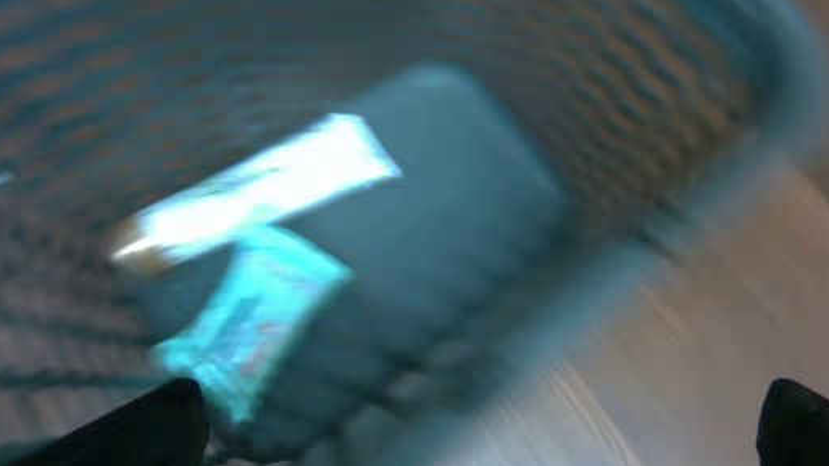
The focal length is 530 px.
Find the left/right offset of the basket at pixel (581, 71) relative to the tips of the gripper. Tell me briefly.
About 8.2 cm right, I think.
Teleop check — nudging the hand 15 cm forward, would it still be short of the basket?
yep
